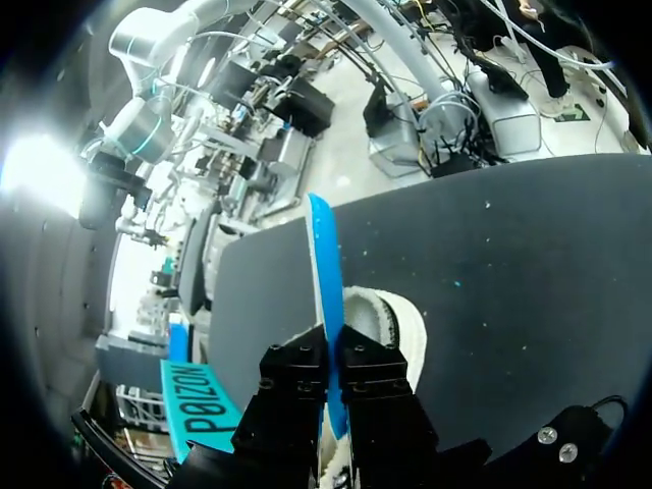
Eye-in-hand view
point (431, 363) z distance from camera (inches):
5.4
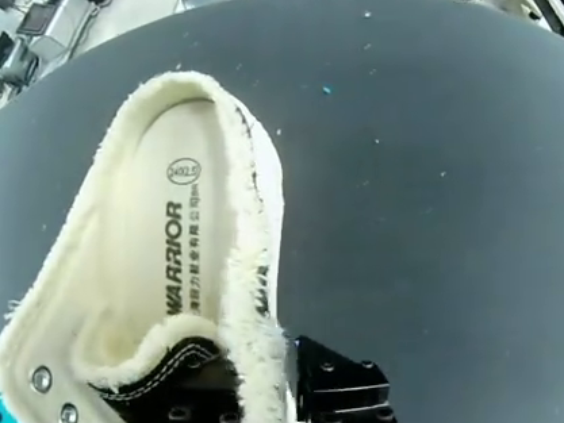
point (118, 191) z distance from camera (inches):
4.5
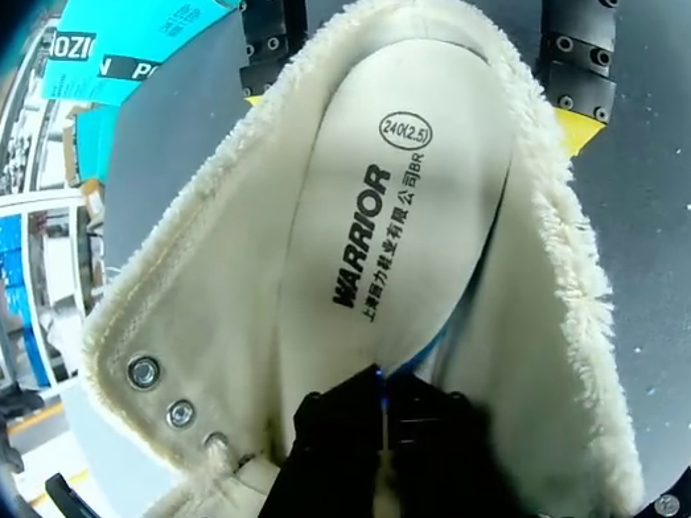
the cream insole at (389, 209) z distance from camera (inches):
3.4
